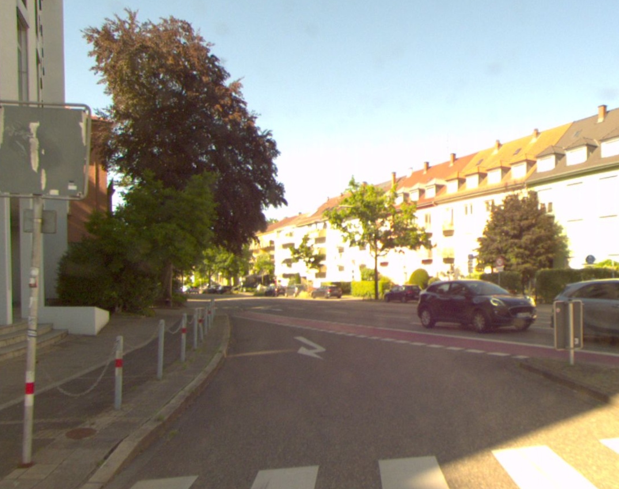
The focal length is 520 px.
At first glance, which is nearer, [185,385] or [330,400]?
[330,400]

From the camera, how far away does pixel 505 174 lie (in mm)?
48829

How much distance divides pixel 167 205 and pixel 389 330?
16.2 m

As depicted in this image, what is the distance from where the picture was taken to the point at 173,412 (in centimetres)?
700

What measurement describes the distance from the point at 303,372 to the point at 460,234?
46.6 metres

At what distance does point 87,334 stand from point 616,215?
36.5 m

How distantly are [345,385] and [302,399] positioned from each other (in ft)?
3.62

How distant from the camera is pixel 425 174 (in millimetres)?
67861

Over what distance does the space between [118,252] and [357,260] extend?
52825 millimetres

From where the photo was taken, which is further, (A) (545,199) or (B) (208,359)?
(A) (545,199)

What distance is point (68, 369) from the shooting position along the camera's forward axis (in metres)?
10.5

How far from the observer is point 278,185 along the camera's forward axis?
37.3 m

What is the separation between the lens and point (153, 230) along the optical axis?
2431 cm

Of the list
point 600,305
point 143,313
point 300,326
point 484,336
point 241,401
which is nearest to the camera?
point 241,401

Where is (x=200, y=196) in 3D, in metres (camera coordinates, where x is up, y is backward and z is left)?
(1.98, -24.16, 4.45)

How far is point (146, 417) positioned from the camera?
681 cm

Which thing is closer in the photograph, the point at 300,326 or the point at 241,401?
the point at 241,401

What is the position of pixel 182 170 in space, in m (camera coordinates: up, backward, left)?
(3.82, -29.87, 6.36)

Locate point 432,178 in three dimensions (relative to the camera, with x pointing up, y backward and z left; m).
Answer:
(8.08, -64.43, -15.65)

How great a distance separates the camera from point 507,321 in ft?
44.1

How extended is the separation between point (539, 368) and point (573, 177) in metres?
37.9

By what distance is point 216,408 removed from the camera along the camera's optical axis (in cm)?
765

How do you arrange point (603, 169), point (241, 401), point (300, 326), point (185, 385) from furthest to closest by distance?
point (603, 169) > point (300, 326) > point (185, 385) > point (241, 401)
